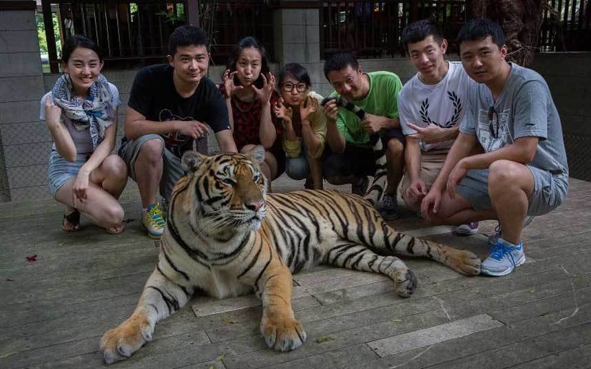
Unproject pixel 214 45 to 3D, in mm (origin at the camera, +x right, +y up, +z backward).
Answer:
(-991, 1708, -6434)

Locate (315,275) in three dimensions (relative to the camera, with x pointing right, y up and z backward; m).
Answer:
(0.12, -0.52, -3.00)

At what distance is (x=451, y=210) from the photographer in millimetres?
3297

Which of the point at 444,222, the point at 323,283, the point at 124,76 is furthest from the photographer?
the point at 124,76

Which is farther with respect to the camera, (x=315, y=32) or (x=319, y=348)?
(x=315, y=32)

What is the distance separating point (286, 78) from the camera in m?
3.94

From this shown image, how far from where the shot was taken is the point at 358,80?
12.8ft

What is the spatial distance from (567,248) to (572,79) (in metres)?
4.68

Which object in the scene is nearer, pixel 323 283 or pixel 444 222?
pixel 323 283

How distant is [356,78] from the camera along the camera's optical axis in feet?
12.6

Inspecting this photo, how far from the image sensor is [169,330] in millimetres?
2391

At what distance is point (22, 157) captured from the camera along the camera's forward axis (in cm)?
573

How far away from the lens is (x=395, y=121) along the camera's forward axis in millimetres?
4039

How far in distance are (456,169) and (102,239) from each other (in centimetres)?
245

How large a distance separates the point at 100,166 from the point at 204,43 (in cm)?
115

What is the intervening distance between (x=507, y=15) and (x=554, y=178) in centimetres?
381

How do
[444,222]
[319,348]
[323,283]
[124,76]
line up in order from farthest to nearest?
[124,76] > [444,222] > [323,283] > [319,348]

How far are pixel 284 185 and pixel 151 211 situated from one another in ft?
5.42

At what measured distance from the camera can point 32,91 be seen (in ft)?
18.5

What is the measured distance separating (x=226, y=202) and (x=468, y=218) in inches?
65.0

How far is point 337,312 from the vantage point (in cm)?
252

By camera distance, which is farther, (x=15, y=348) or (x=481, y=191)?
(x=481, y=191)

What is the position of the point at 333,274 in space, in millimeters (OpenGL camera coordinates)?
(214, -513, -2996)
